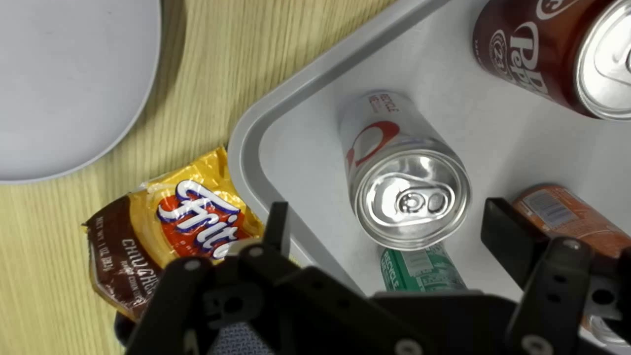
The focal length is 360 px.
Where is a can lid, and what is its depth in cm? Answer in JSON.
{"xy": [412, 197], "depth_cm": 16.3}
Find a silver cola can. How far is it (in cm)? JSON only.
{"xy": [406, 174], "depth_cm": 16.0}
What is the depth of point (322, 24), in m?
0.235
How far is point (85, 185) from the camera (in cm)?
28.7
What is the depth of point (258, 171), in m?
0.278
